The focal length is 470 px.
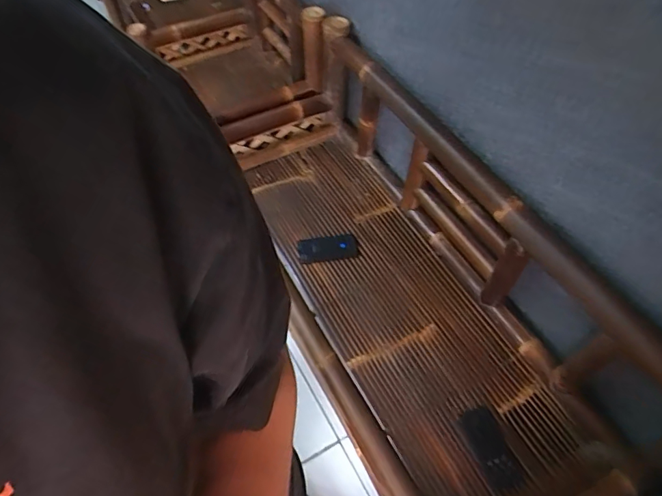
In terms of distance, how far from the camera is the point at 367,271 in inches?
48.14

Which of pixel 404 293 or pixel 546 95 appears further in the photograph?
pixel 404 293

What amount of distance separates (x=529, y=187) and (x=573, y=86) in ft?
0.708

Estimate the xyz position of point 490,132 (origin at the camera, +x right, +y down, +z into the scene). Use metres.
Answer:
(0.338, -0.245, 0.990)

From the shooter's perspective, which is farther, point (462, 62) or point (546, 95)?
point (462, 62)

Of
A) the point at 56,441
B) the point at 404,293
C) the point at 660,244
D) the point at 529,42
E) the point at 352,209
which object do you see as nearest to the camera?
the point at 56,441

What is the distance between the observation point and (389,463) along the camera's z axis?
3.127 ft

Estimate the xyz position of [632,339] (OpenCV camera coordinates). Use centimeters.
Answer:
(50.0, 15.1, 77.4)

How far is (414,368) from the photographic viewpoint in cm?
106.2

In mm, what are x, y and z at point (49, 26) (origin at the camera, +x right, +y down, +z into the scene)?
(-79, -62, 130)

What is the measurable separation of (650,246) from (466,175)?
1.208 ft

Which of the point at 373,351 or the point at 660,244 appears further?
the point at 373,351

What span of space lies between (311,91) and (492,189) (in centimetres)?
72.5

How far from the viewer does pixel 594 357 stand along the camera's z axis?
87.8 centimetres

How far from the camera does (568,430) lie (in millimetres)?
971

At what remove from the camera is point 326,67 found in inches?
51.74

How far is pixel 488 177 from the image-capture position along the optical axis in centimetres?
98.9

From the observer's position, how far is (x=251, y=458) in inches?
10.65

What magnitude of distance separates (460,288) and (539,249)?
30.0cm

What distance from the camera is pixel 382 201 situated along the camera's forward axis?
1330mm

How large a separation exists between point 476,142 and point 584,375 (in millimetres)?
545

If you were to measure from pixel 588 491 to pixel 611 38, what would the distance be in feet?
2.485

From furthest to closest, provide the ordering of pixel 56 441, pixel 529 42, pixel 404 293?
pixel 404 293, pixel 529 42, pixel 56 441
